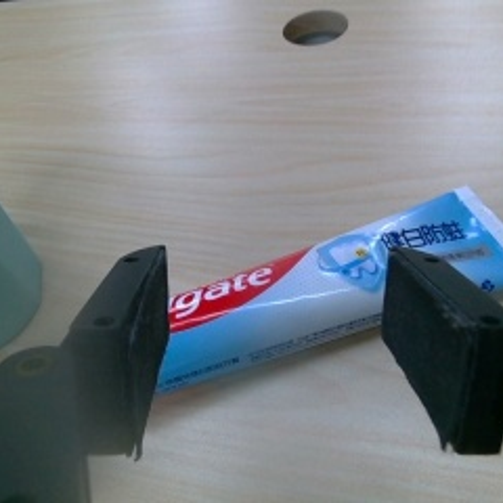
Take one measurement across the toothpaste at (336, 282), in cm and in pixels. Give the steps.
Actual size: about 4.0 cm
Opposite edges: (325, 241), (351, 331)
Size in pixels = sqrt((351 - 325)^2 + (331 - 241)^2) = 94 px
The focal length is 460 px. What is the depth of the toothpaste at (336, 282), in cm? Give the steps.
Depth = focal length * actual size / size in pixels = 460 * 4.0 / 94 = 19.6 cm
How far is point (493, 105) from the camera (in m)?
0.262
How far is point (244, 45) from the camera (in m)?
0.349
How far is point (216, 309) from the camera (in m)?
0.182
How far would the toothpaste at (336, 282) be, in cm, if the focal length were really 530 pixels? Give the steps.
Depth = focal length * actual size / size in pixels = 530 * 4.0 / 94 = 22.6 cm
